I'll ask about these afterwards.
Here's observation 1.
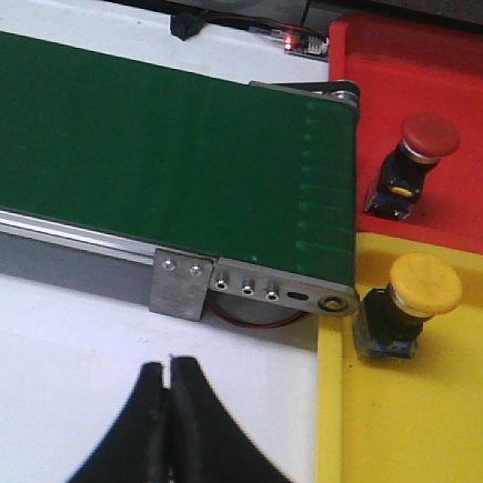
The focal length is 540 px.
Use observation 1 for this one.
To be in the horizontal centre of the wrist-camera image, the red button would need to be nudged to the left.
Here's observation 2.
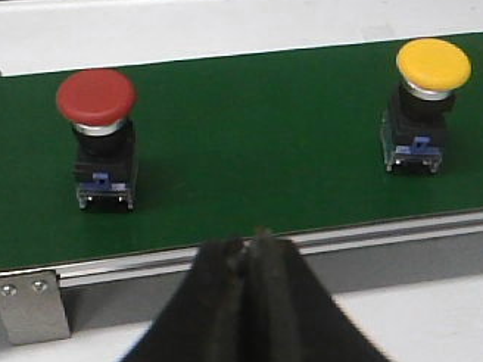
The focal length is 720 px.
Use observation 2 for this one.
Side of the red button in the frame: left.
